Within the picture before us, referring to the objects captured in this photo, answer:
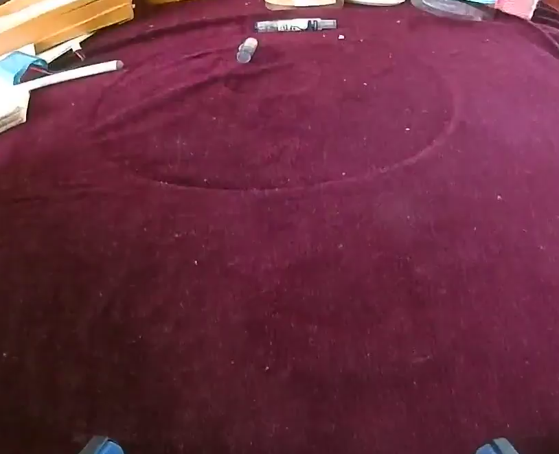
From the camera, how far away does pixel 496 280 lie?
15.1 cm

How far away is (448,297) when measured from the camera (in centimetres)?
14.6

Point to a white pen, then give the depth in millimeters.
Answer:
[80,72], 307 millimeters

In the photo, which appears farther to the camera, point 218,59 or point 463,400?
point 218,59

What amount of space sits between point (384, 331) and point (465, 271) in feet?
0.15

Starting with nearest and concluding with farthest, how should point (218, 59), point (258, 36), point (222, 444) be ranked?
point (222, 444)
point (218, 59)
point (258, 36)

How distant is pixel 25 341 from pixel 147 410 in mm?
64

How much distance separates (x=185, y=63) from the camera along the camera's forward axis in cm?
30.4

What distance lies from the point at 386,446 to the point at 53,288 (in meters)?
0.14

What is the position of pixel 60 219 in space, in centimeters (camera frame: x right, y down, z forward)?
(-10.8, -0.8, 18.9)

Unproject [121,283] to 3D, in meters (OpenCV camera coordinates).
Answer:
(-0.063, 0.020, 0.158)

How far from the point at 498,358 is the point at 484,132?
5.94 inches

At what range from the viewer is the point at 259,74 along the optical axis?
278 millimetres

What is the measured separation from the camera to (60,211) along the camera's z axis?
19.3 centimetres

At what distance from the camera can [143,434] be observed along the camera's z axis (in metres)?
0.12

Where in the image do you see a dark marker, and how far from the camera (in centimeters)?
[296, 25], 34.2 centimeters

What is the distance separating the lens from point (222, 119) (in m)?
0.24

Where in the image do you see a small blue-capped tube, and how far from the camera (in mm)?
(246, 49), 295 mm

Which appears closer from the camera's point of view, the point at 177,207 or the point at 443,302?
the point at 443,302

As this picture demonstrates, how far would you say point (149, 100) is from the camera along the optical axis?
0.865 ft
